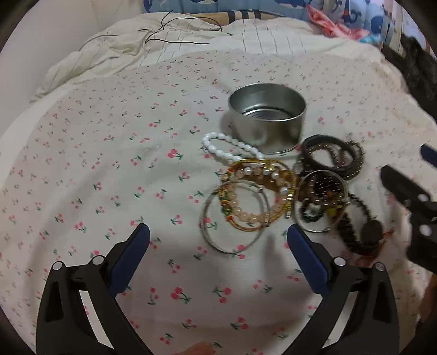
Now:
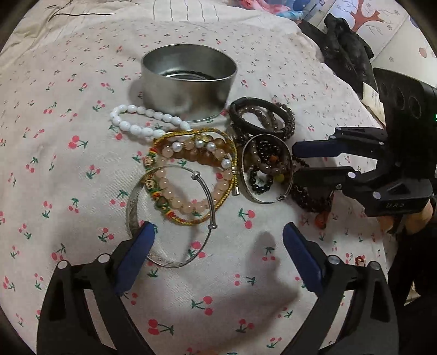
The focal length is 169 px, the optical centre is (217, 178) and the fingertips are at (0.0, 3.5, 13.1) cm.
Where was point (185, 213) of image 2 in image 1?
[241, 220]
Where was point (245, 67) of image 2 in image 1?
[326, 104]
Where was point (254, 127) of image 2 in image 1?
[317, 164]
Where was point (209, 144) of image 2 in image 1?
[273, 173]
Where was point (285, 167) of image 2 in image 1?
[336, 203]
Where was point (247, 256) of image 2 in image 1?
[276, 269]
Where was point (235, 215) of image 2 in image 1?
[279, 233]
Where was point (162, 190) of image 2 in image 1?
[230, 200]
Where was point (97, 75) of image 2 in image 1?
[195, 104]
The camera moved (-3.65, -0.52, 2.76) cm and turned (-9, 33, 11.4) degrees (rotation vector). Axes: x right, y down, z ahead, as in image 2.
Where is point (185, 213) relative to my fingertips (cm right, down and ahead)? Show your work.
In image 1: (241, 220)
Lens distortion: small
Corrected for the turn = (241, 220) rotated by (9, -33, -11.4) degrees = (146, 199)
Parallax in x = 146 − 185 = -39 px
Pixels from centre = 146 − 217 = -71 px
Depth = (focal length × move right − pixels from centre × move ahead) ÷ parallax = (169 × (-3.65) − (-71) × 2.76) ÷ (-39) = (-616.85 − (-195.96)) ÷ (-39) = -420.89 ÷ (-39) = 10.8 cm
Right of the camera = (x − centre x) × depth ÷ focal length = (185 − 217) × 10.8 ÷ 169 = -2.0 cm
Down from the camera = (y − centre y) × depth ÷ focal length = (213 − 178) × 10.8 ÷ 169 = 2.2 cm
Offset = (right, down, depth) − fingertips = (-2.0, 2.2, 10.8) − (0.0, 3.5, 13.1) = (-2.0, -1.3, -2.3) cm
Is that point where the fingertips would close? maybe
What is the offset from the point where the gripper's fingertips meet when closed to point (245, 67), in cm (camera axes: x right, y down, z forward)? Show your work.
In image 1: (326, 104)
Lens distortion: too large to triangulate
Depth by eye ≈ 24.5 cm
Right of the camera ≈ 4.9 cm
Down from the camera ≈ -19.2 cm
Offset = (right, down, depth) − fingertips = (4.9, -19.2, 24.5) − (0.0, 3.5, 13.1) = (4.9, -22.7, 11.4) cm
Is that point where the fingertips would close? no
